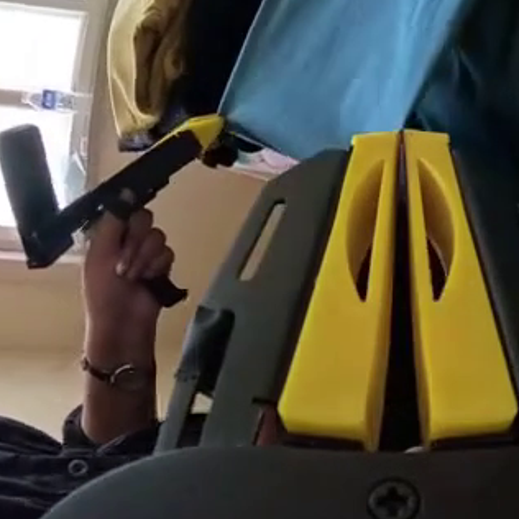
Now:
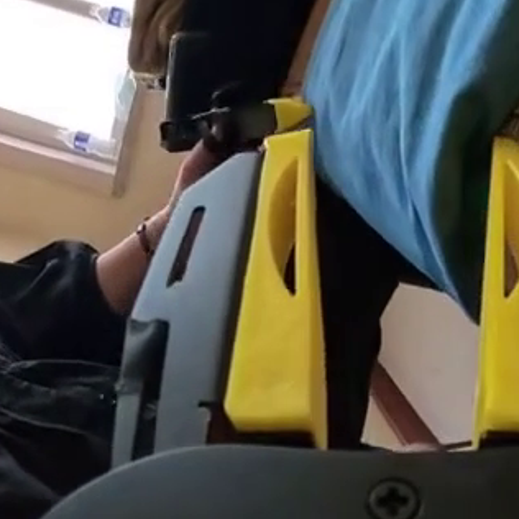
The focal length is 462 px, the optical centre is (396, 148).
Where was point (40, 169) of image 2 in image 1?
[0, 276]
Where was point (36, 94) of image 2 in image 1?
out of view
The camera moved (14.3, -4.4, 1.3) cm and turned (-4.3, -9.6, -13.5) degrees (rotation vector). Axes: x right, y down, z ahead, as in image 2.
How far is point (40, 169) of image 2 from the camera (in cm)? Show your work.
Match in image 1: (0, 276)
Lens distortion: too large to triangulate
Depth by eye ~ 145.2 cm
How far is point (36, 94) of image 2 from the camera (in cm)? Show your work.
Match in image 1: out of view, so can't triangulate
Depth by eye ~ 152.9 cm
